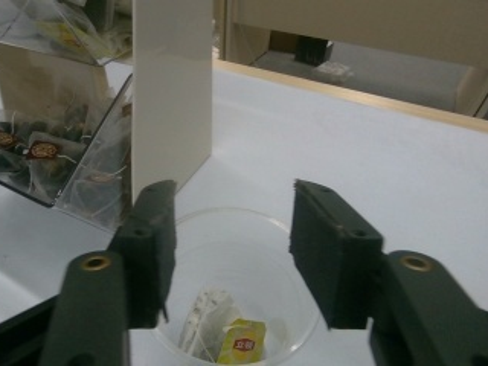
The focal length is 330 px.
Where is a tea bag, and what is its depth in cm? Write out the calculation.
Pixel: (214, 313)
Edges: (190, 314), (225, 332)
Size in the image = sqrt((225 - 190)^2 + (332 - 314)^2) = 39 px
Real size: about 1.9 cm
Depth = focal length * real size / size in the image = 330 * 1.9 / 39 = 16.1 cm
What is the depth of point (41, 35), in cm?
17.7
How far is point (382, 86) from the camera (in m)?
1.784
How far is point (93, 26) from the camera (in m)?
0.167
